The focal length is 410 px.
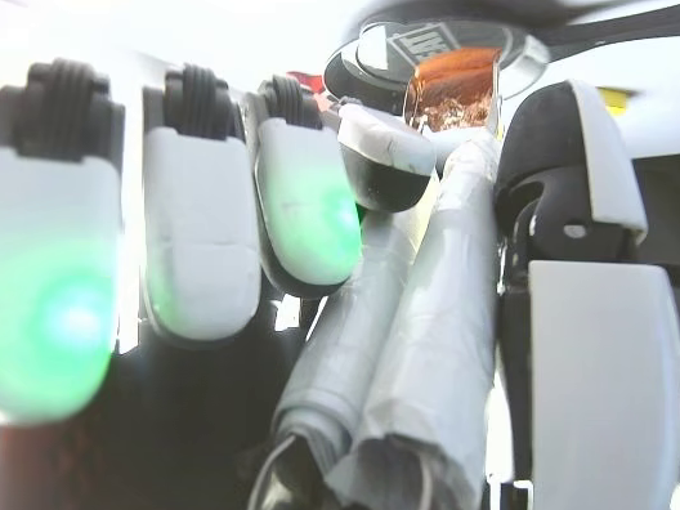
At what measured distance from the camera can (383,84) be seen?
37.3cm

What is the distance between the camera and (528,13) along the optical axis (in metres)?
0.254

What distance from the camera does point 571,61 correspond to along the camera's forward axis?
1.041 feet

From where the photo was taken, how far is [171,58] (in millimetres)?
357
